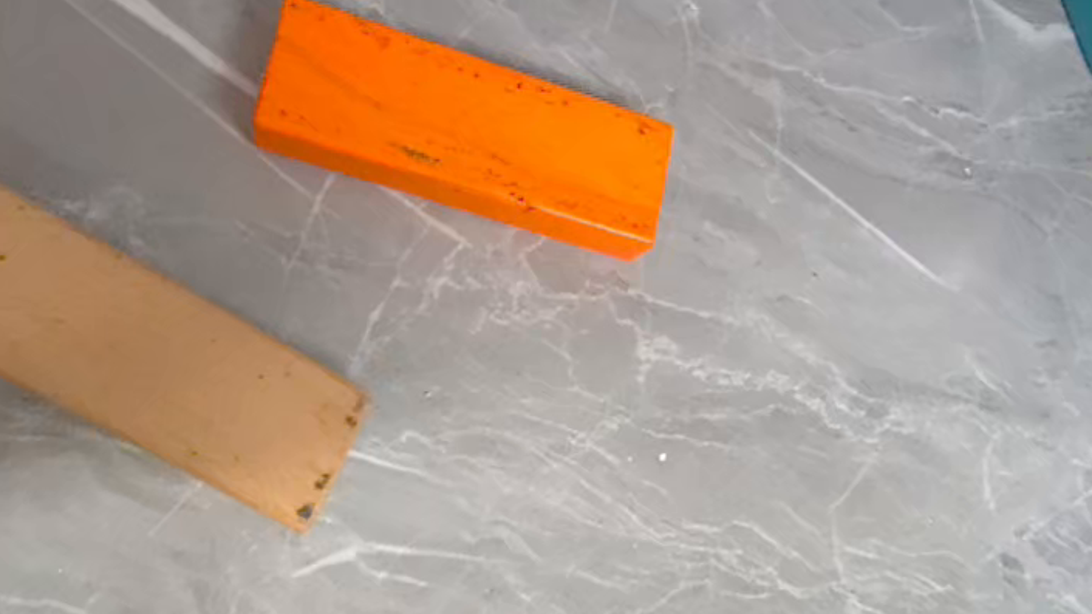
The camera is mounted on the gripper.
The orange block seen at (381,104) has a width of 1.2 inches.
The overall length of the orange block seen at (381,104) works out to 3.4 inches.
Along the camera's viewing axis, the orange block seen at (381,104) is 8.6 inches out.
